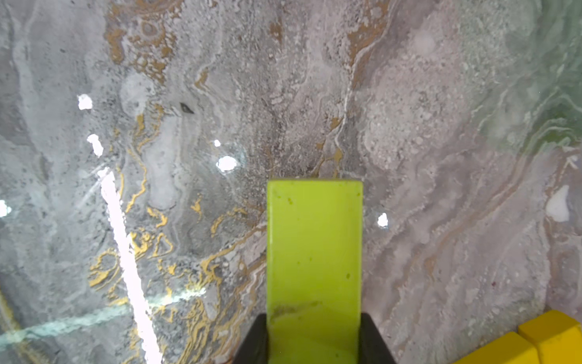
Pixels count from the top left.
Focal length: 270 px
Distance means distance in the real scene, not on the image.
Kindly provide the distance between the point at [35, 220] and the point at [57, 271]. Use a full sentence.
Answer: distance from the point at [35, 220] to the point at [57, 271] is roughly 0.8 inches
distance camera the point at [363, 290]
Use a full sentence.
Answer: The depth of the point at [363, 290] is 5.4 inches.
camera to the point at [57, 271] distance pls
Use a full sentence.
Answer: The photo places the point at [57, 271] at a depth of 4.7 inches.
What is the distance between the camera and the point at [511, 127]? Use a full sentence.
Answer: In camera coordinates, the point at [511, 127] has a depth of 5.5 inches.
